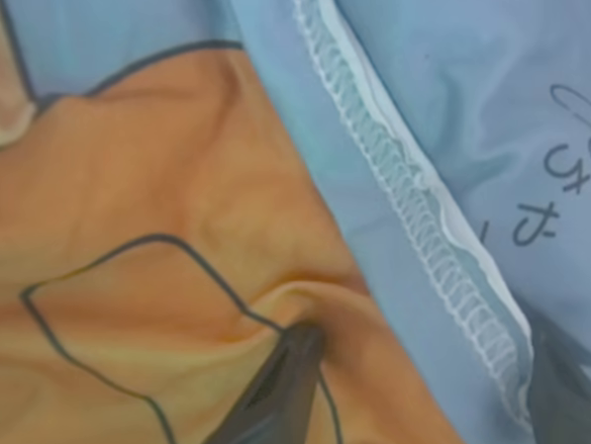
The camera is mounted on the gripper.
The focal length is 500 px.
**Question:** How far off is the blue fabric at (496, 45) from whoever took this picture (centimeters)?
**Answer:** about 7.5 cm

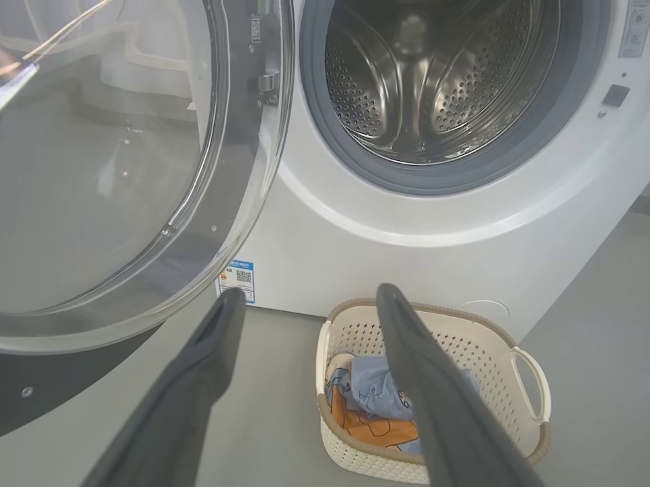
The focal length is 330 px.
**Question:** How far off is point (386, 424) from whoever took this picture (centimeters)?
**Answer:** about 44.5 cm

